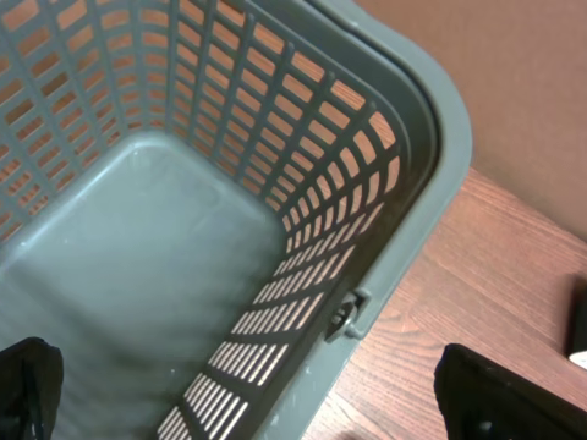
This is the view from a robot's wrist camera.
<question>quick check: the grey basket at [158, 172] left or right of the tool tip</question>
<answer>Left, judging by the image.</answer>
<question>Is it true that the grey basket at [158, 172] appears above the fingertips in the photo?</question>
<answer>Yes.</answer>
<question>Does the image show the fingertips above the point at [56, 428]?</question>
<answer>Yes.</answer>
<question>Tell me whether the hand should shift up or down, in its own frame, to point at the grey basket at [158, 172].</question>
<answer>It's down.</answer>
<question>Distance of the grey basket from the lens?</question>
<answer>Depth: 47.0 cm.</answer>
